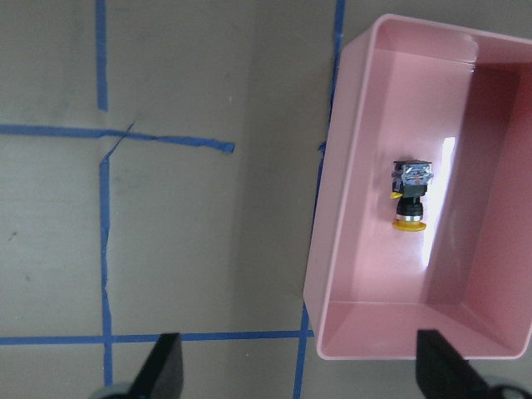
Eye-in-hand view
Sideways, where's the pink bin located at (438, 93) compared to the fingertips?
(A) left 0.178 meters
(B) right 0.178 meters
(B)

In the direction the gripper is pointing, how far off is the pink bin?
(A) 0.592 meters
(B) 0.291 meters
(B)

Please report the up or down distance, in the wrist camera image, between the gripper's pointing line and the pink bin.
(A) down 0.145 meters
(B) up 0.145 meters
(B)

